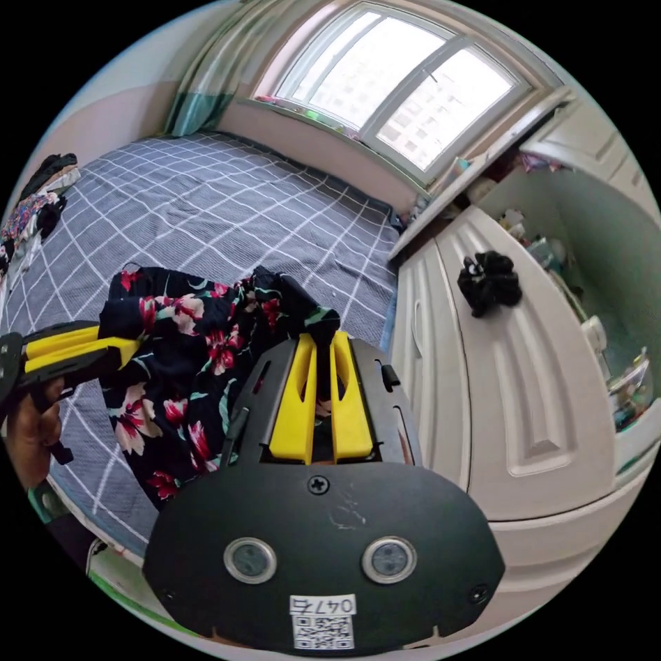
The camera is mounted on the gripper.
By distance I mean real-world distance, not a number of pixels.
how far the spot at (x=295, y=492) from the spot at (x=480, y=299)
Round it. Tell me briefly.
Roughly 18 inches in a straight line.
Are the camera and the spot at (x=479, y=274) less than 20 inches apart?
yes
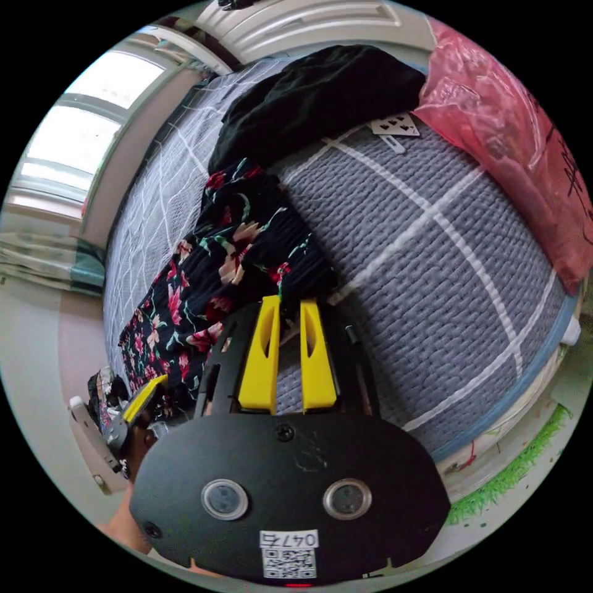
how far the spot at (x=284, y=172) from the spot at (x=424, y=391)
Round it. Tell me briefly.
Roughly 12 inches in a straight line.
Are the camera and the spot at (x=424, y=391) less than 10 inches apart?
yes
